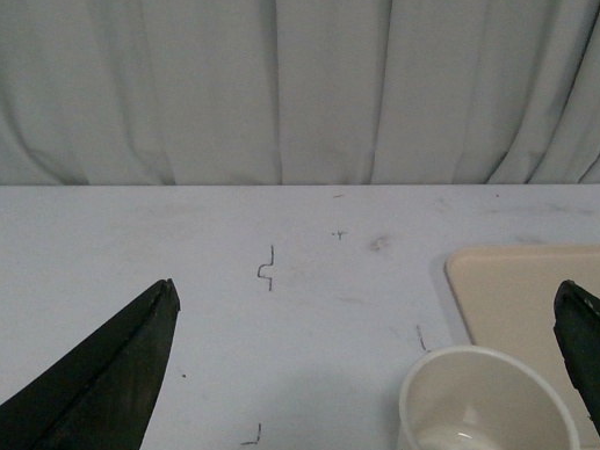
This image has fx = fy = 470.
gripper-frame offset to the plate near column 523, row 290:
0.200 m right, 0.249 m down and 0.268 m forward
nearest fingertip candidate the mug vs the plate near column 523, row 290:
mug
